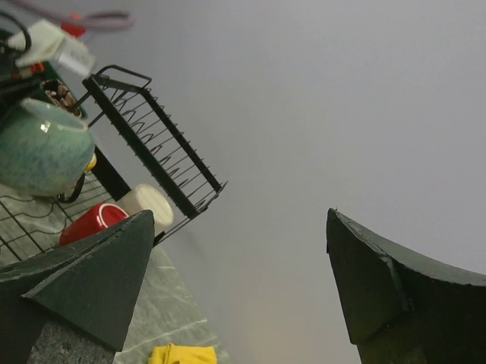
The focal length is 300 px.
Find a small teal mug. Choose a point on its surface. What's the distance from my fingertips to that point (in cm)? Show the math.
Where the fingertips would meet: pixel (237, 217), depth ≈ 14.9 cm
Small teal mug: pixel (46, 143), depth ≈ 31.1 cm
Forward = object depth − fingertip depth = 31.1 − 14.9 = 16.2 cm
Right of the fingertips ≈ -20.7 cm
Down from the fingertips ≈ -5.7 cm
Total distance = √(forward² + right² + down²) = √(16.2² + (-20.7)² + (-5.7)²) = 26.9 cm
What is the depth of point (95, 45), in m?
0.851
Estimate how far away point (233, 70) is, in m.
0.741
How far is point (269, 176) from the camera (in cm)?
70.9
